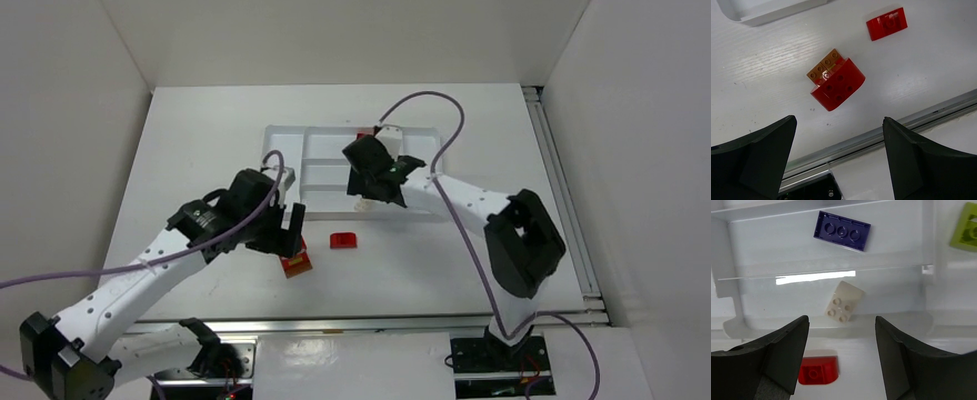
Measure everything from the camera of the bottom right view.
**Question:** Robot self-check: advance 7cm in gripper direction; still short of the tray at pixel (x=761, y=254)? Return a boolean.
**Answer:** True

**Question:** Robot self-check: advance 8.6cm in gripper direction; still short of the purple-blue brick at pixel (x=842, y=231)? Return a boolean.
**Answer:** True

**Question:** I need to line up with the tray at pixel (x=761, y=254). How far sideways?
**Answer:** Left: 11.5cm.

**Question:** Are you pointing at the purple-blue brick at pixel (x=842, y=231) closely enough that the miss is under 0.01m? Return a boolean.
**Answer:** False

